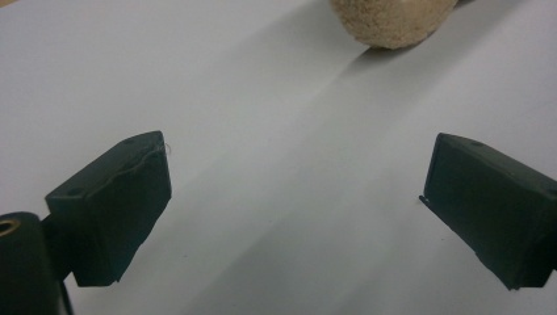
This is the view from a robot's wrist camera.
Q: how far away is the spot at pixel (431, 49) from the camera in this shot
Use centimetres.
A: 19.6 centimetres
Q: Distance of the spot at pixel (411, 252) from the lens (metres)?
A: 0.119 metres
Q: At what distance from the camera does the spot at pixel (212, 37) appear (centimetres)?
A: 22.9 centimetres
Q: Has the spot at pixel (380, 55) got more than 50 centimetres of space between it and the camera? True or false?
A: false
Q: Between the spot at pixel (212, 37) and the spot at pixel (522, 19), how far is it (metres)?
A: 0.232 metres
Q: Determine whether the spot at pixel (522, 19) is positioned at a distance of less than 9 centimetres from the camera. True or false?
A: false
